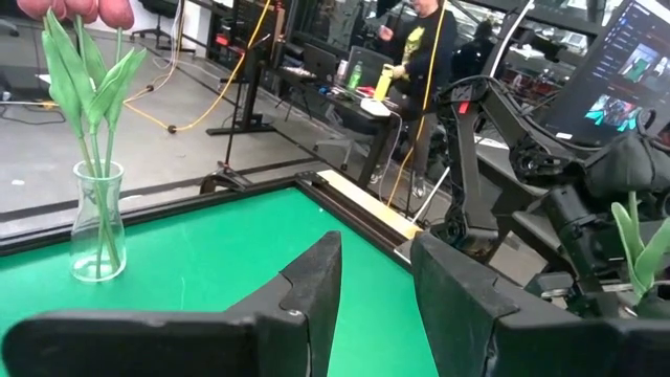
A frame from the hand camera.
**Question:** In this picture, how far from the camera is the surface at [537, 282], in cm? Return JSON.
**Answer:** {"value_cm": 36.1}

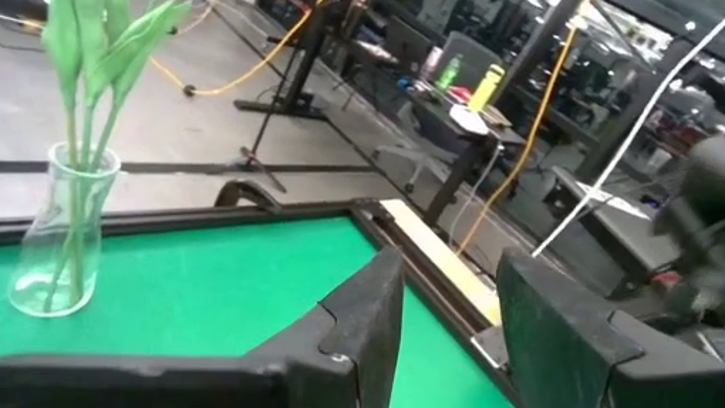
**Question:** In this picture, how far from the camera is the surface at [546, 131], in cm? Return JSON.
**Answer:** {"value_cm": 347.6}

